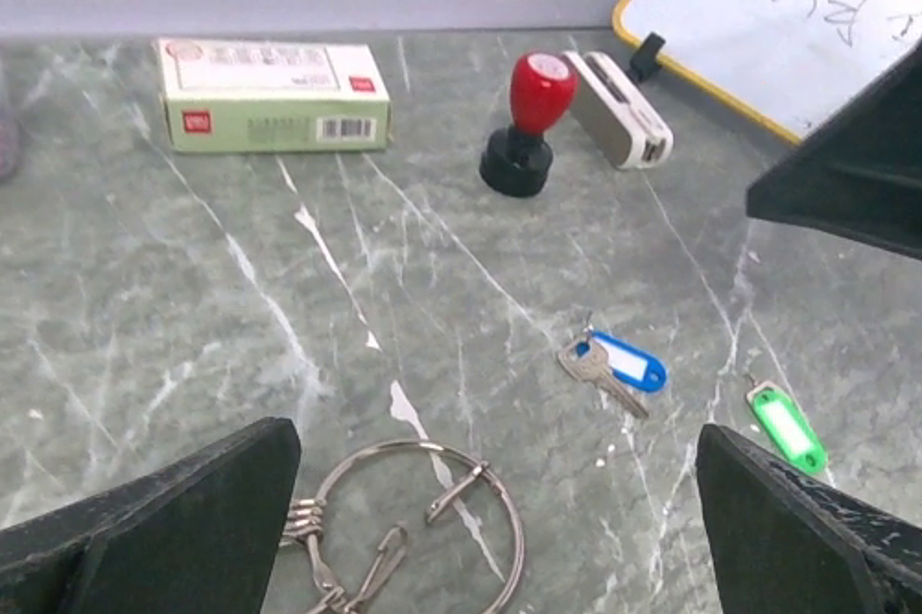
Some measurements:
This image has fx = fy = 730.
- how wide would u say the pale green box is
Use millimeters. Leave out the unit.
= 59
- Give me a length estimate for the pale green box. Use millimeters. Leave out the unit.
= 110
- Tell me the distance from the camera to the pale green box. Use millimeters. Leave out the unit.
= 356
